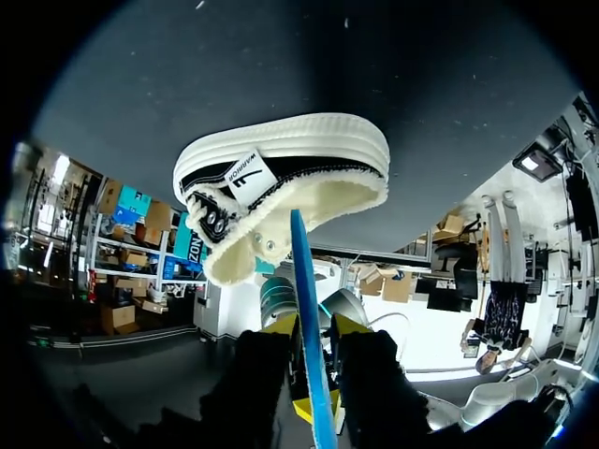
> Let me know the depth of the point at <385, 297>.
~169.5 cm
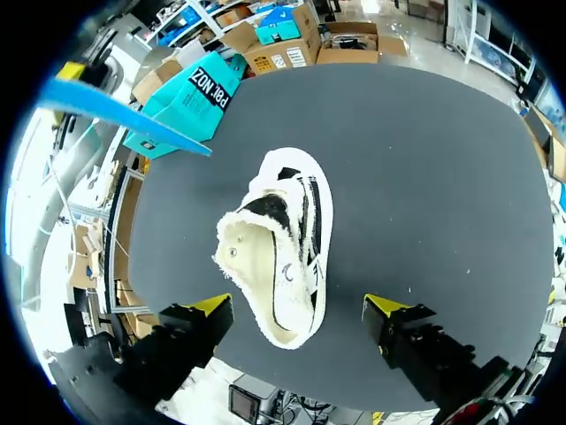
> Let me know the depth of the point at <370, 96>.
~27.1 cm
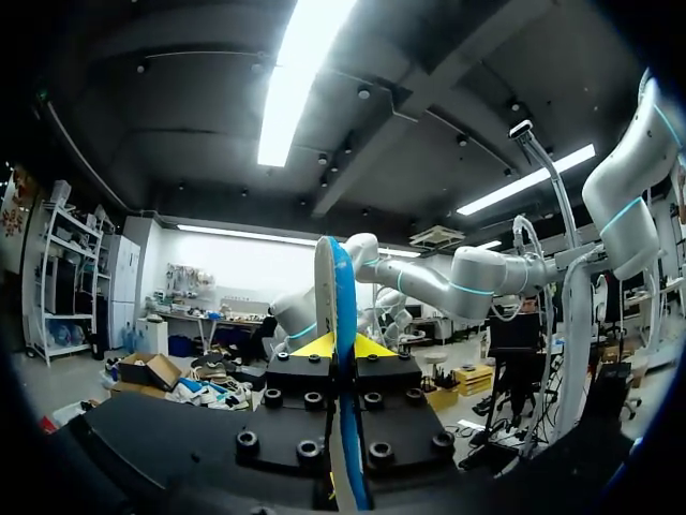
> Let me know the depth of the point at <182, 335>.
~340.8 cm
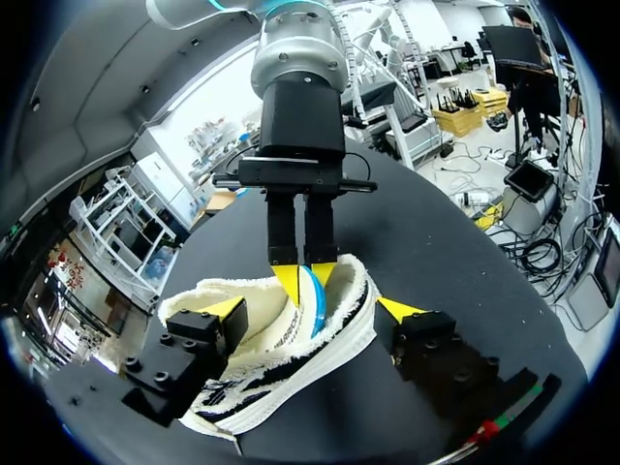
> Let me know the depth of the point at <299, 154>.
~14.2 cm
